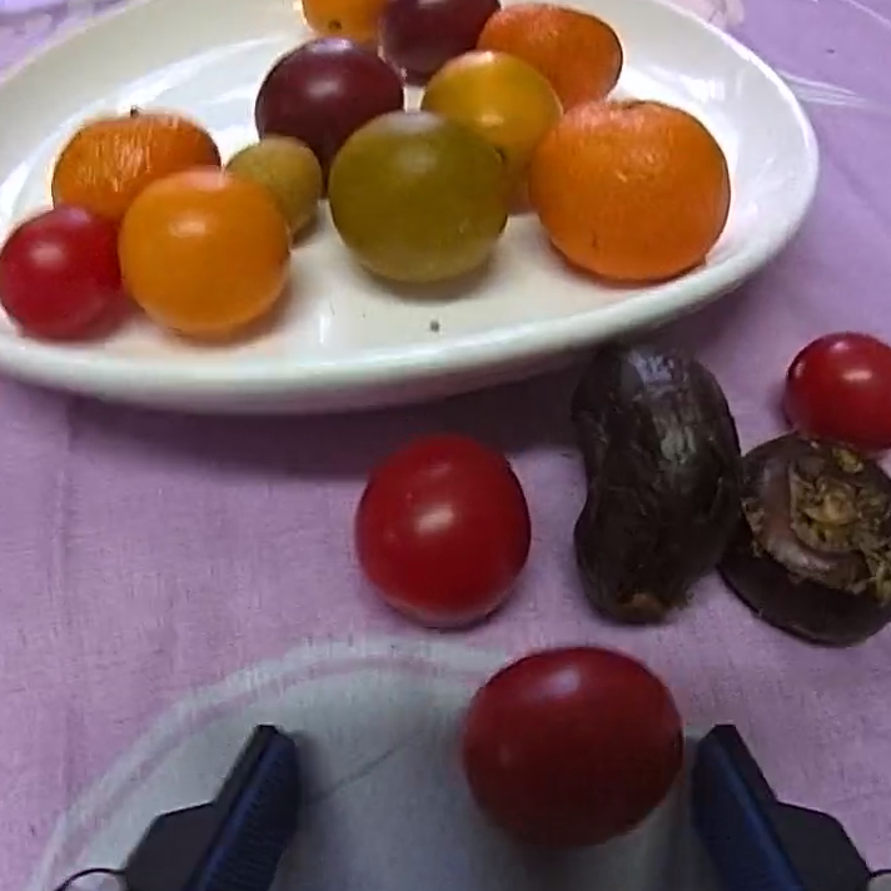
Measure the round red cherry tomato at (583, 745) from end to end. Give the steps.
Physical size ≈ 3.2 cm
Opposite edges: (461, 760), (684, 734)
Size in pixels = √((684 - 461)² + (760 - 734)²) = 225 px
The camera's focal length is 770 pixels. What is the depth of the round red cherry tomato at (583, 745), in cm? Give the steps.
Depth = focal length × physical size / size in pixels = 770 × 3.2 / 225 = 11.0 cm
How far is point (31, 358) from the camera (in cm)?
11.6
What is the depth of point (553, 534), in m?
0.146
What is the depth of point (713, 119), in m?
0.206
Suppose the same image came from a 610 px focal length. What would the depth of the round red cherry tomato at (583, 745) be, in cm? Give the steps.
Depth = focal length × physical size / size in pixels = 610 × 3.2 / 225 = 8.7 cm
